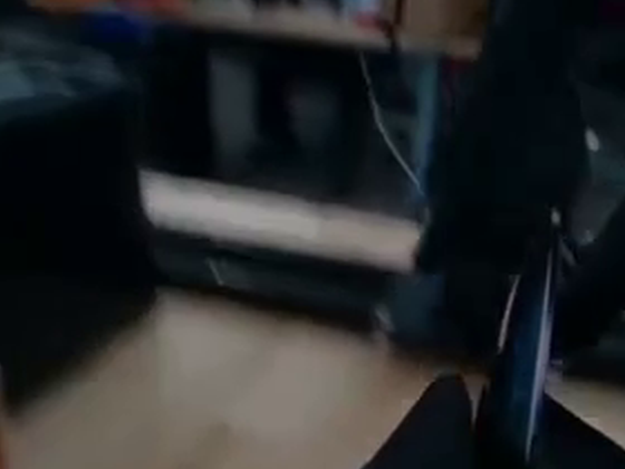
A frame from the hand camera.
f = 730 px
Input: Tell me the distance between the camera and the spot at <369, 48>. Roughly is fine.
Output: 2.40 m
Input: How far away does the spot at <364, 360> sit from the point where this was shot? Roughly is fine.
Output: 0.44 m
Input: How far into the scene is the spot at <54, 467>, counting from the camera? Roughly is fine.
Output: 0.36 m
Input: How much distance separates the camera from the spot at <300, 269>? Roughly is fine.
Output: 0.53 m
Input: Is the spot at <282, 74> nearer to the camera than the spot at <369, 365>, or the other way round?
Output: The spot at <369, 365>
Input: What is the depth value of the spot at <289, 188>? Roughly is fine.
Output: 2.91 m
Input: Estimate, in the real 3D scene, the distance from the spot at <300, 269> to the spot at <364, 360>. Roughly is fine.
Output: 0.11 m
